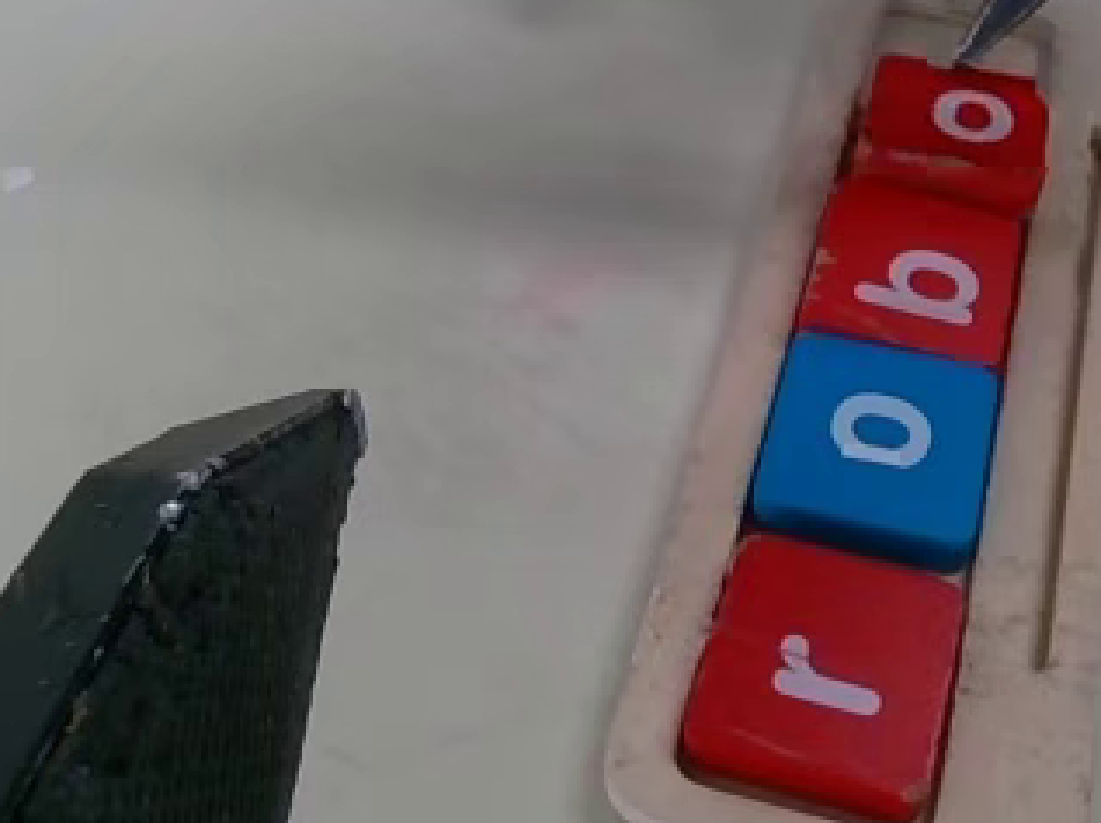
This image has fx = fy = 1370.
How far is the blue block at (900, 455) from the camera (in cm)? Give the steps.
True span: about 2.9 cm
Edges: (770, 425), (986, 475)
Apparent span = sqrt((986 - 770)^2 + (475 - 425)^2) = 222 px
Distance from the camera = focal length * true span / apparent span = 1370 * 2.9 / 222 = 17.9 cm
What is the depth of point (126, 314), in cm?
19.3
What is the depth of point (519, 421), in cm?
18.6
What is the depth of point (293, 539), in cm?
8.6
